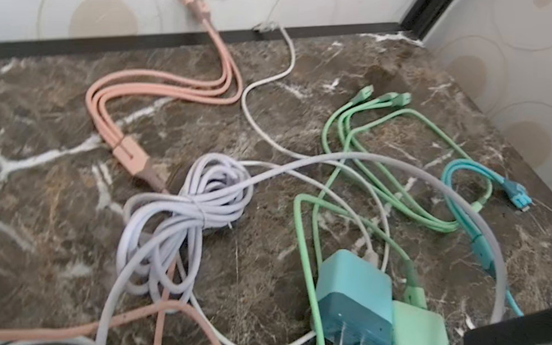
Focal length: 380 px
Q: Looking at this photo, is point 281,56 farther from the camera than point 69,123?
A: Yes
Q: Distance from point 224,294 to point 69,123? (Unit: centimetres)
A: About 14.2 centimetres
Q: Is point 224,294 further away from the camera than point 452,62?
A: No
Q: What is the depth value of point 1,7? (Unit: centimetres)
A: About 26.4 centimetres
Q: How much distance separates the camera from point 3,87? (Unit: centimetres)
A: About 22.9 centimetres
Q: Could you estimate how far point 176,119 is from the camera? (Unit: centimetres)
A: About 27.3 centimetres
